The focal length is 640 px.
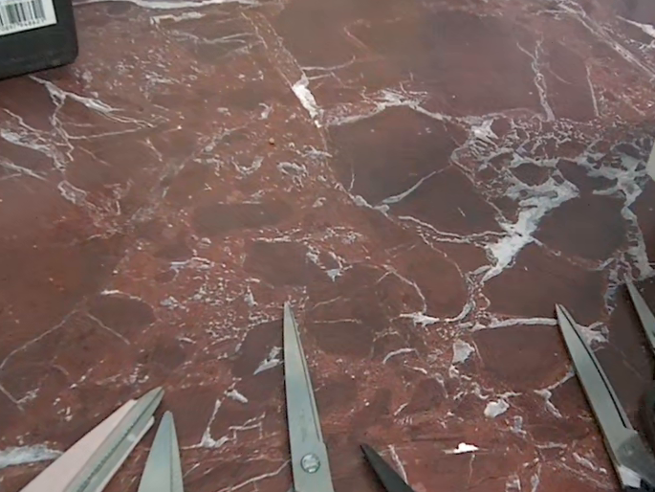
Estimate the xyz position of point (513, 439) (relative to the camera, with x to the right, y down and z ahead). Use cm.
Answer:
(8.5, 8.2, 27.8)

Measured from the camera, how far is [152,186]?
1.177ft

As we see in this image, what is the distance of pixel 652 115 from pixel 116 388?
0.415 meters

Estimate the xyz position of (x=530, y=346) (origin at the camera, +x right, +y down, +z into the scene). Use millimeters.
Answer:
(104, 48, 314)

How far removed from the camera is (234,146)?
0.389 m

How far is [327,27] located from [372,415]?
31.0cm

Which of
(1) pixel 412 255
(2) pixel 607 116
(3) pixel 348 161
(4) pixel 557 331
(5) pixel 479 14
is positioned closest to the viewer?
(4) pixel 557 331

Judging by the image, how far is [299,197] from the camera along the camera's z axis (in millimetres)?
366

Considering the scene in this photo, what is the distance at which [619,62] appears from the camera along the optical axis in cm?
51.7

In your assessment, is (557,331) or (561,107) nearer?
(557,331)

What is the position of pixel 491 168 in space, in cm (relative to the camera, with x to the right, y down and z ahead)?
(10.7, -4.5, 40.3)

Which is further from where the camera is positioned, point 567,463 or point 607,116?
point 607,116

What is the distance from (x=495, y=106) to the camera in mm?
449

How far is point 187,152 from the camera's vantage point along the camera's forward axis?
38.1 centimetres

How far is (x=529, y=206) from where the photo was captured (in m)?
0.383

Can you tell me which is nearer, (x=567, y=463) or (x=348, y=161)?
(x=567, y=463)

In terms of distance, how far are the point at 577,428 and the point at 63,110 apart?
0.325 m

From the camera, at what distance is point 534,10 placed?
0.558m

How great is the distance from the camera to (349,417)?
278mm

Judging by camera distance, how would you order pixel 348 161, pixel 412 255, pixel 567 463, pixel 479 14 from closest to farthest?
1. pixel 567 463
2. pixel 412 255
3. pixel 348 161
4. pixel 479 14

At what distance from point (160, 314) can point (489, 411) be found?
0.157 m

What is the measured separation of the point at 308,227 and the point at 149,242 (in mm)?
81

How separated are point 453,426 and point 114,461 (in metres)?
0.141
